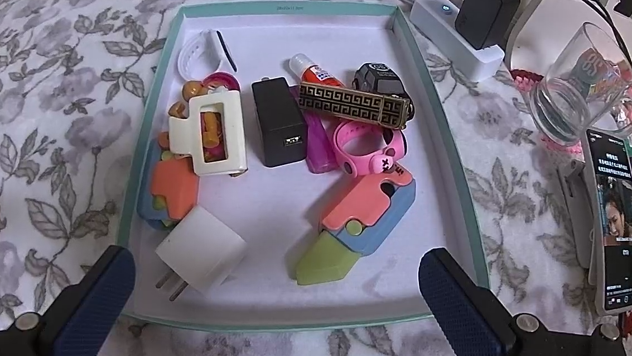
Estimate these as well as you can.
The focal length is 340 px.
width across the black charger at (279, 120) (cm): 3
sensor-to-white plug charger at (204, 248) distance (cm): 19
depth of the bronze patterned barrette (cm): 23
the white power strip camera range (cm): 31
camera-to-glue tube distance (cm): 27
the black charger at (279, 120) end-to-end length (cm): 6
